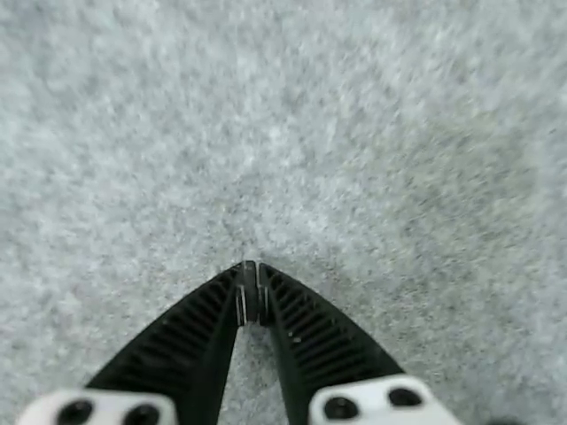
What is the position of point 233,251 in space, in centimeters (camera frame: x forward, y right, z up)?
(12.8, -1.3, -1.4)

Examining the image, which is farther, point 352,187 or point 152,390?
point 352,187

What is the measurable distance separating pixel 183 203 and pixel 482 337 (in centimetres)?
11.2

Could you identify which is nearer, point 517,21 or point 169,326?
point 169,326

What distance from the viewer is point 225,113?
4.73 inches

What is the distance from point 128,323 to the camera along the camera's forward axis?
0.429 ft

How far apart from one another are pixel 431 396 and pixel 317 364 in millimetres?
23

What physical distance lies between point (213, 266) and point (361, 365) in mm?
59

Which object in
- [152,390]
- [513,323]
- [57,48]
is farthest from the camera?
[513,323]

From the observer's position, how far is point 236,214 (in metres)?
0.126

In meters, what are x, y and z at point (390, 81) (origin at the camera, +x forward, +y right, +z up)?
(0.122, 0.035, 0.038)

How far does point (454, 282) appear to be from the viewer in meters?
0.136

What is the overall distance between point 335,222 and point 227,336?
49 mm

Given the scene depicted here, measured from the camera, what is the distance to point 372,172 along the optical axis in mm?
127

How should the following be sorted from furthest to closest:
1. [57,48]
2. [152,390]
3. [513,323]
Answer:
[513,323]
[57,48]
[152,390]

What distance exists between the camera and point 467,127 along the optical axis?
12.7 centimetres

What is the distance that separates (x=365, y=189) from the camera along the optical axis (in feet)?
0.418

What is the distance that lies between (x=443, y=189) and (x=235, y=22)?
82mm

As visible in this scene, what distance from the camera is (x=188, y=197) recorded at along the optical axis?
0.408 ft

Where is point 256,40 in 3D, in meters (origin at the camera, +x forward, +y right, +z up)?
(0.117, -0.005, 0.048)

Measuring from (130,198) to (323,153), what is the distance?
0.199ft

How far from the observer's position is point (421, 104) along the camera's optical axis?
12.4cm

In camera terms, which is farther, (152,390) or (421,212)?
(421,212)
